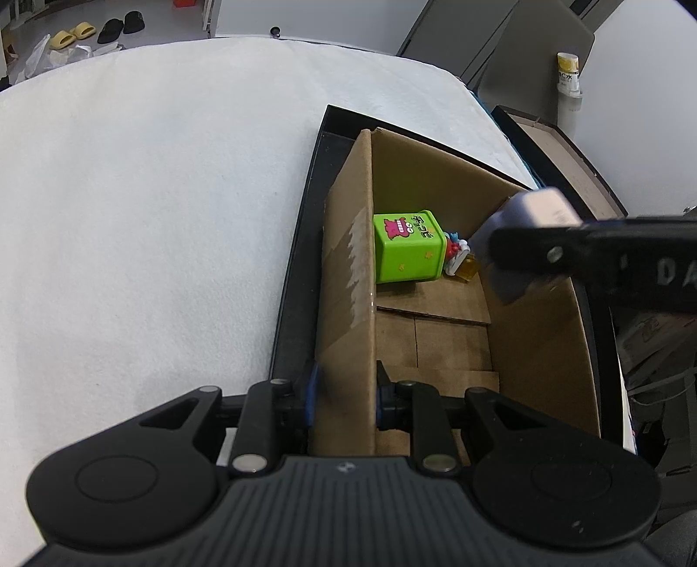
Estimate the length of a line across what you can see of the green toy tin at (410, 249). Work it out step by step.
Actual span ≈ 4.6 cm
Edges: (408, 213), (412, 280)
Apparent span = √((412 − 408)² + (280 − 213)²) = 67 px
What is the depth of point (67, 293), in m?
0.168
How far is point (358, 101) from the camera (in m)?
0.370
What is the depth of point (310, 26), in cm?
110.6
